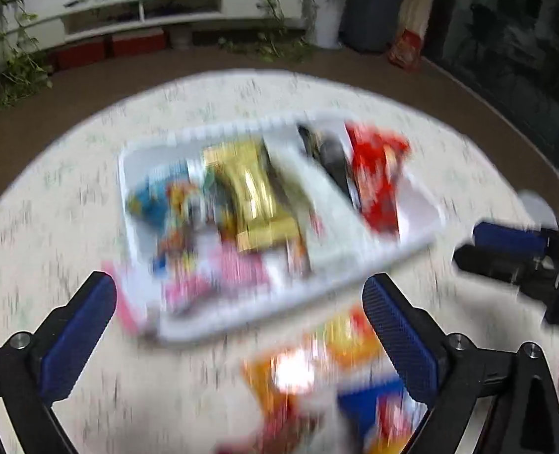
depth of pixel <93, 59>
I'd estimate 1.447 meters.
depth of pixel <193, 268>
I'd estimate 0.197 meters.
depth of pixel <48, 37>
I'd estimate 1.115 meters.
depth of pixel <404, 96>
I'd estimate 1.633 meters.
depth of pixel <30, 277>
I'd estimate 0.195 meters.
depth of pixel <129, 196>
I'd estimate 0.216 meters.
